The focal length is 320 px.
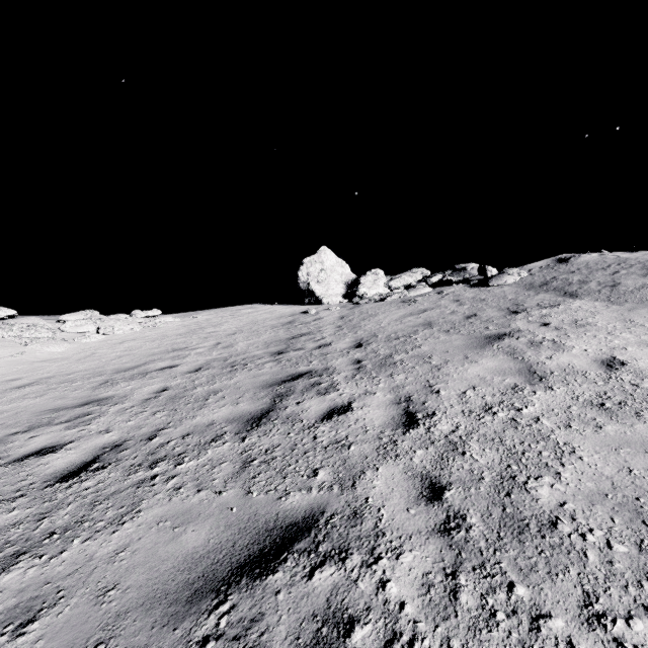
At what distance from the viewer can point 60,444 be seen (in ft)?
15.3

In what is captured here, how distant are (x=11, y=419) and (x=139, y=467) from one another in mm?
3869

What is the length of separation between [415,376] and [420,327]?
3.59 metres

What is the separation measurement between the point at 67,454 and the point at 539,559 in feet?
17.6

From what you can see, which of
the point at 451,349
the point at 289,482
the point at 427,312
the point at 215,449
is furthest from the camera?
the point at 427,312

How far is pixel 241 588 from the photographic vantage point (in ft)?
6.68

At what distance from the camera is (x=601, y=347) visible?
540 cm

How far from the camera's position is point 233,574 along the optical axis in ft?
7.06

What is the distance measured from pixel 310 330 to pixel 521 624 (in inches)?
379

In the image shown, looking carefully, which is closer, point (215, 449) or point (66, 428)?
point (215, 449)

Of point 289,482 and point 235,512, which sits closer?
point 235,512

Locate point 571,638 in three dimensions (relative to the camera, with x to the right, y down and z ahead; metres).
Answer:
(1.21, 1.53, 1.58)

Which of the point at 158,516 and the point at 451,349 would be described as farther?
the point at 451,349

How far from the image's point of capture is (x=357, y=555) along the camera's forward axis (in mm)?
2188

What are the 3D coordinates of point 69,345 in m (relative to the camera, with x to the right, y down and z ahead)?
(-9.38, 0.80, 11.93)

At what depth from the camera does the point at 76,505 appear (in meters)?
3.25

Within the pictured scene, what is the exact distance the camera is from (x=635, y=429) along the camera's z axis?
10.5 ft

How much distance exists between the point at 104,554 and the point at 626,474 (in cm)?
419

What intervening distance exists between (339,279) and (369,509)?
1514 centimetres

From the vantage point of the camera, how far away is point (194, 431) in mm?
4613

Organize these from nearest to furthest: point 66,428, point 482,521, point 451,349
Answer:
point 482,521
point 66,428
point 451,349

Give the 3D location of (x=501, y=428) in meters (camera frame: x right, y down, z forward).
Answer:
(1.98, 1.17, 3.61)

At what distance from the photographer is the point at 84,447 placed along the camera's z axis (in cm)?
455
